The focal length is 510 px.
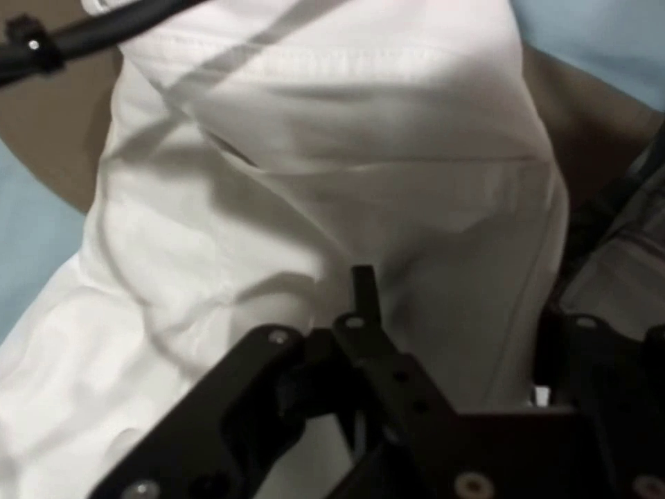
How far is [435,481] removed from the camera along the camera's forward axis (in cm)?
7.0

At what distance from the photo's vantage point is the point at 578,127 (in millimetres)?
254

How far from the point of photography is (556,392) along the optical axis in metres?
0.133

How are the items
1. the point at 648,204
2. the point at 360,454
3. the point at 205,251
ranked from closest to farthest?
the point at 360,454 → the point at 205,251 → the point at 648,204

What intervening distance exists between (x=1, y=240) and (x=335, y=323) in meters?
0.215

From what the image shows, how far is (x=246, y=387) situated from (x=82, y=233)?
0.654ft

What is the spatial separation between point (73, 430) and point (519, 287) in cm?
20.3

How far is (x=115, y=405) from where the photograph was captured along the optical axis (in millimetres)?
236

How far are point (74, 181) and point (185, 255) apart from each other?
3.23 inches

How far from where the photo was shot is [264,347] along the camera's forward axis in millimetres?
114

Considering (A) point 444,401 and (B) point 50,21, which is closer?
(A) point 444,401

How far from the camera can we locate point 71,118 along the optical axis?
265 mm

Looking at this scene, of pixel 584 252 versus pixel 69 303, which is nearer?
pixel 69 303

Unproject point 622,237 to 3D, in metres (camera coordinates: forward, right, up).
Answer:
(0.245, 0.143, 0.006)

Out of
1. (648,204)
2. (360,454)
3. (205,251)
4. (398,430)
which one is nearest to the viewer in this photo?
(398,430)

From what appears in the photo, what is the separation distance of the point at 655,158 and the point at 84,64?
0.306m

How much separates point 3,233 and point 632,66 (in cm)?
34.3

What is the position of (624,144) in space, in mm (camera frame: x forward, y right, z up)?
(249, 146, 53)

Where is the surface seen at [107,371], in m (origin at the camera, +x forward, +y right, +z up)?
(0.239, -0.104, -0.056)

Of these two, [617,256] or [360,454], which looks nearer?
[360,454]

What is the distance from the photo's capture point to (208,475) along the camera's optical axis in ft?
0.267

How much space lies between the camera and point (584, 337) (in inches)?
4.65

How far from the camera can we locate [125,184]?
0.234 meters
